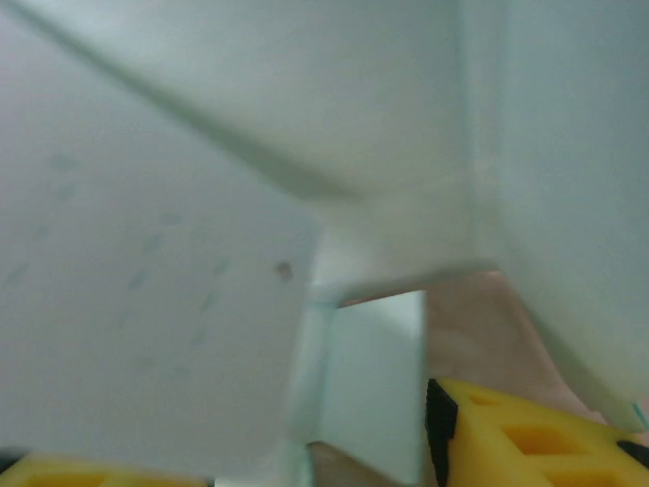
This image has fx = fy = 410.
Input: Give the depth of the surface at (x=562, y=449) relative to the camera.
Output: Roughly 6.6 centimeters from the viewpoint.
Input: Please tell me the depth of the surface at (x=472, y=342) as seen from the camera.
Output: I'd estimate 10.6 centimeters.
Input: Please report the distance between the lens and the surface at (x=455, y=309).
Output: About 11.0 centimeters.
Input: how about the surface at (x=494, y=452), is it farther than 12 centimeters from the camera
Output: no
